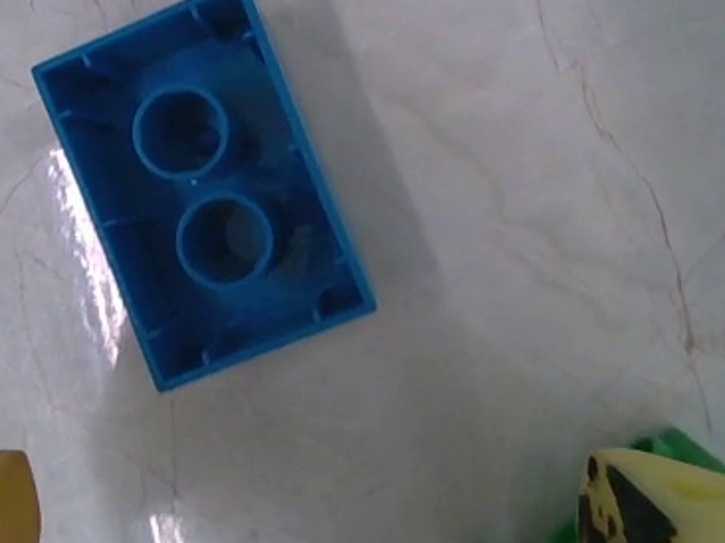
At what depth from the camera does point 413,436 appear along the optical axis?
128 millimetres

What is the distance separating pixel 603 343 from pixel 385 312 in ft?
0.11

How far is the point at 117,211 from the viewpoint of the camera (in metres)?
0.12

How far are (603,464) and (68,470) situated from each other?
8.6 cm

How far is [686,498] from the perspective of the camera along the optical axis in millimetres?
81

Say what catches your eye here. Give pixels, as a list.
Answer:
- blue lego (203, 183)

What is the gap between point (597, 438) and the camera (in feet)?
0.42

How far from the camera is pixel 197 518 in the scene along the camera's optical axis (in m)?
0.13

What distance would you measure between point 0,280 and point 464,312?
7.7 centimetres

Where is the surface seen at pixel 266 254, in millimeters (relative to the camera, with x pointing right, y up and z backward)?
(-13, 2, -107)

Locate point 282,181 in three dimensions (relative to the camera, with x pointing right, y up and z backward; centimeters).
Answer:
(-1.3, 1.4, -12.3)

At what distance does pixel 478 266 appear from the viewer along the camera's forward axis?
12.5 centimetres

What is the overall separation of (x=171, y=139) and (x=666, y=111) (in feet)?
0.25

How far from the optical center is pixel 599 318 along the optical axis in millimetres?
126

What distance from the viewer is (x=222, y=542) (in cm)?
13.0
